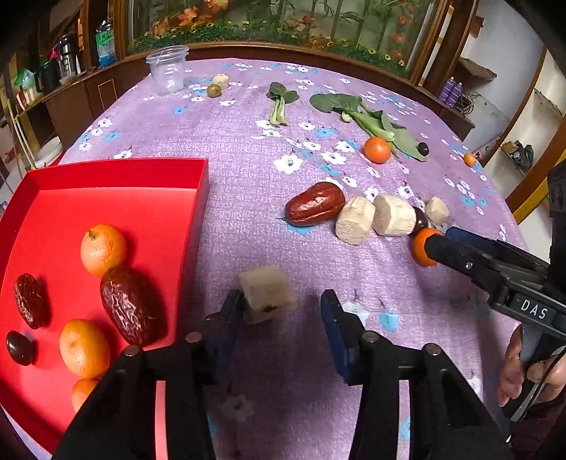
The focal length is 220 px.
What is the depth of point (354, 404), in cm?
10.3
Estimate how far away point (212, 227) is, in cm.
15.8
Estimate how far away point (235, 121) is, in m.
0.242
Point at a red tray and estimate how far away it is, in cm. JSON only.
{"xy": [117, 166], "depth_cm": 13.6}
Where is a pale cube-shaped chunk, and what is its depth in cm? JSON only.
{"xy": [267, 293], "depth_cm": 10.7}
